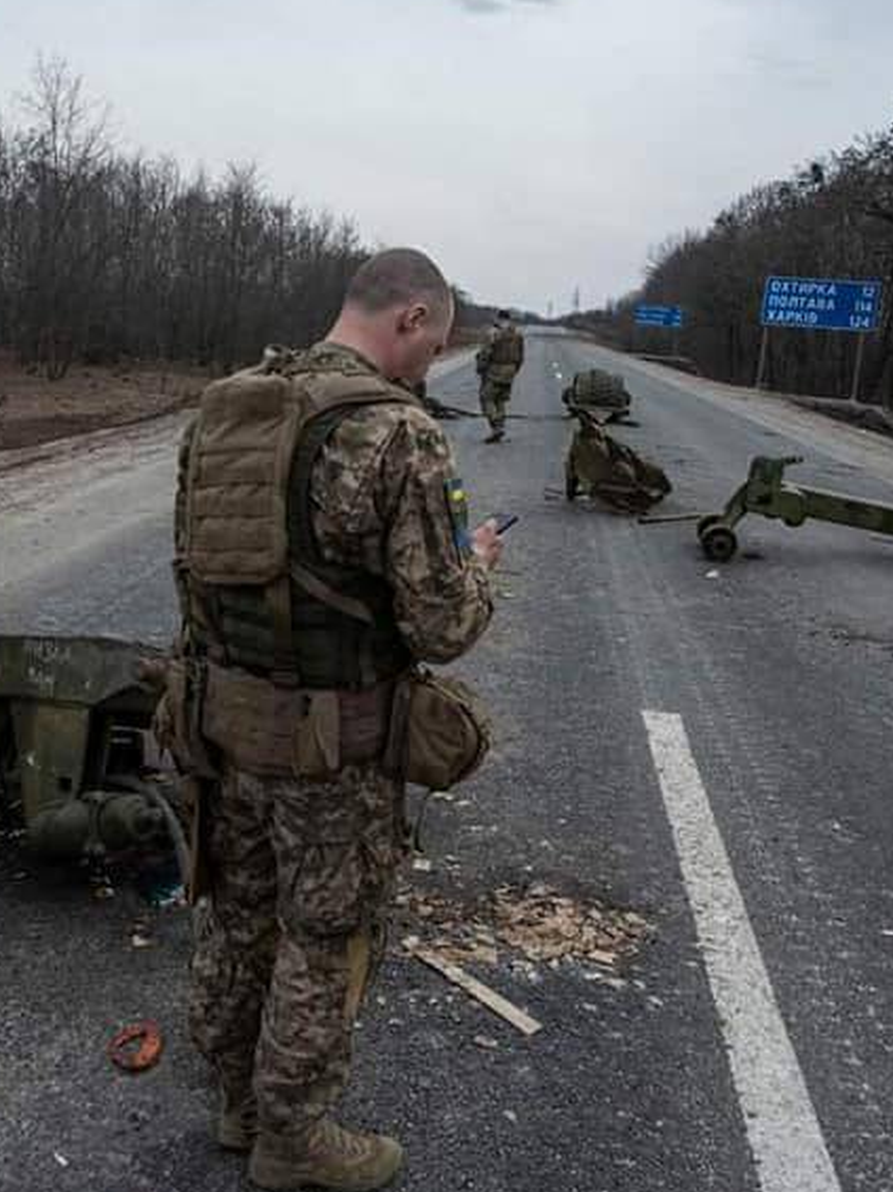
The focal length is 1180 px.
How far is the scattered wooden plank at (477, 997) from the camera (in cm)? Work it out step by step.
Edge pixels: (416, 950), (538, 1033)
Real size ~ 38.9 cm
Size in the image = sqrt((538 - 416)**2 + (1033 - 950)**2) = 148 px
Depth = focal length * real size / size in the image = 1180 * 38.9 / 148 = 310.1 cm
